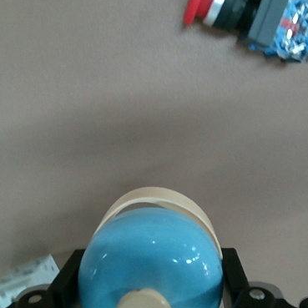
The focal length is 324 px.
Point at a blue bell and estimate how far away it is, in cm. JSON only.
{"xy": [151, 281], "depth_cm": 11.3}
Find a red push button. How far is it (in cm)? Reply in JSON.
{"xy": [257, 10], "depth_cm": 18.4}
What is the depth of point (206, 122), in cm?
22.4
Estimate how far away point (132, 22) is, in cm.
21.0
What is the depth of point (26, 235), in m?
0.238
